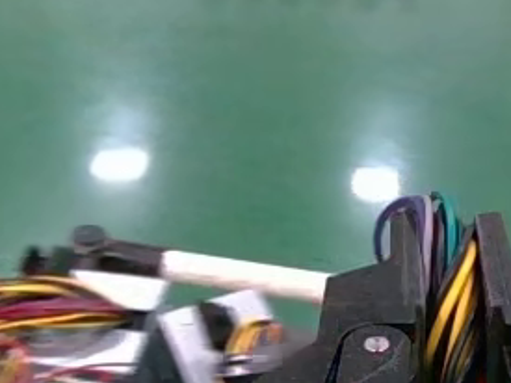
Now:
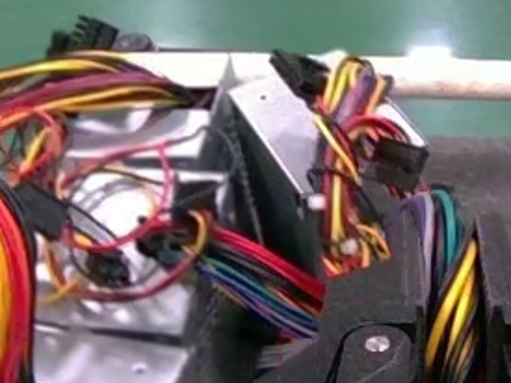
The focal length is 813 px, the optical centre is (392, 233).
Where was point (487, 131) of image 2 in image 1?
hidden
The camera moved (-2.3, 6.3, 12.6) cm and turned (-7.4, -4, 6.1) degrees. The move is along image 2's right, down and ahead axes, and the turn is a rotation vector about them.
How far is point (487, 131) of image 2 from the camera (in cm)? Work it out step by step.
Match in image 1: hidden, so can't triangulate
Depth by eye ≈ 56.2 cm
